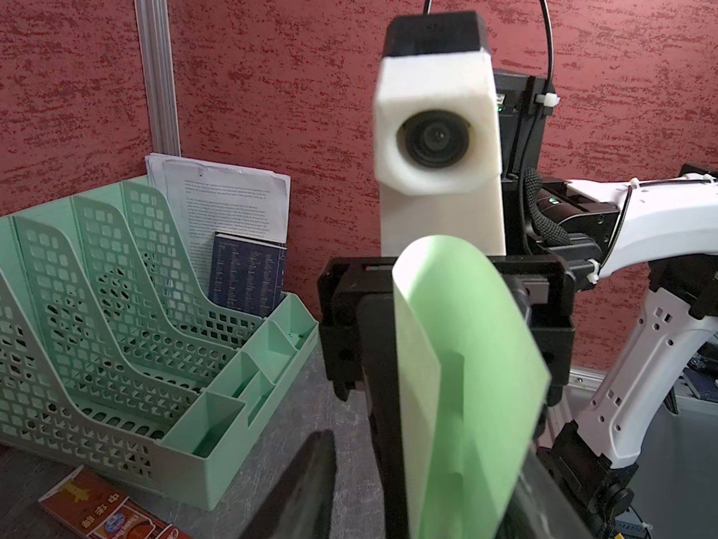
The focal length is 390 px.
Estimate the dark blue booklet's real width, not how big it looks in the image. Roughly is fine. about 13cm
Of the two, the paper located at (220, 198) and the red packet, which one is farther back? the paper
